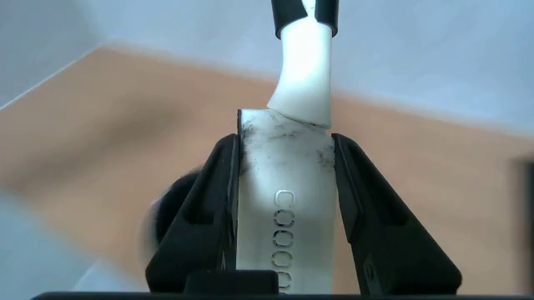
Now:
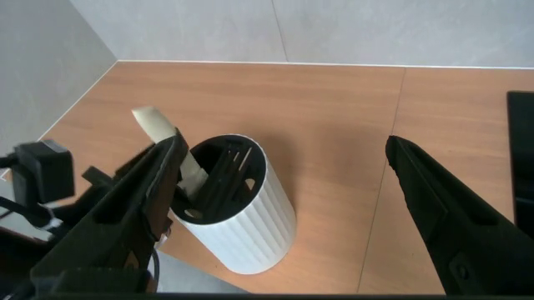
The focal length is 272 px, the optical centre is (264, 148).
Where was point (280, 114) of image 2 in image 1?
hidden
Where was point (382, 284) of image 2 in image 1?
out of view
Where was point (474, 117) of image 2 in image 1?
[492, 174]
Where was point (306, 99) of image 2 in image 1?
hidden
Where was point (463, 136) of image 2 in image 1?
[480, 192]
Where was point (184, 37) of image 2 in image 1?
[187, 30]
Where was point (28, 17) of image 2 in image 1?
out of view
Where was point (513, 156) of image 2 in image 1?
out of view
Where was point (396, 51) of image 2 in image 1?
[415, 88]
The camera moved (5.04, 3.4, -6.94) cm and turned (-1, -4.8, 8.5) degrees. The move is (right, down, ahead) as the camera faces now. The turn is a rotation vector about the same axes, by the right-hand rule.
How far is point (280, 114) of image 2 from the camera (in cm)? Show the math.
In image 1: hidden, so can't triangulate
Estimated depth ≈ 69.6 cm
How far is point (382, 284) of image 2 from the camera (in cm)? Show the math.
In image 1: out of view, so can't triangulate
Estimated depth ≈ 40.6 cm
